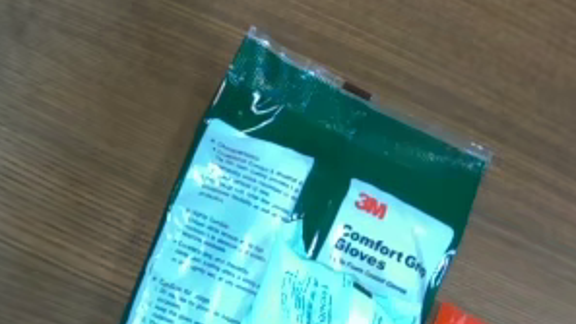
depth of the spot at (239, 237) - 28.2 cm
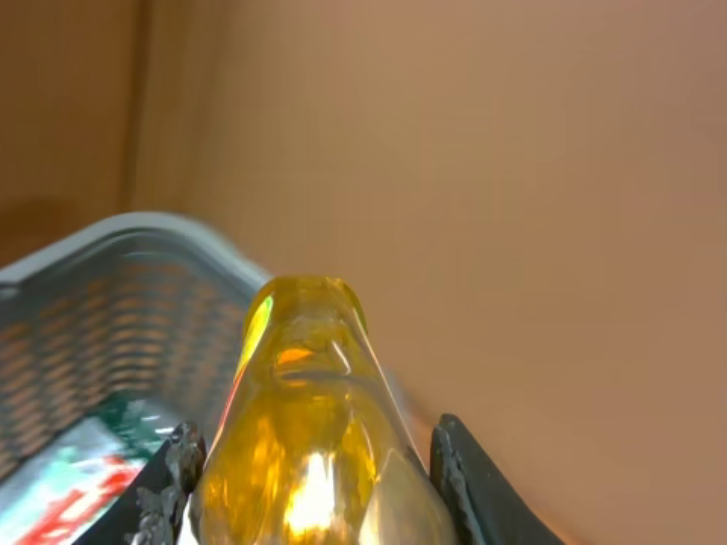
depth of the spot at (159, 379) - 51.0 cm
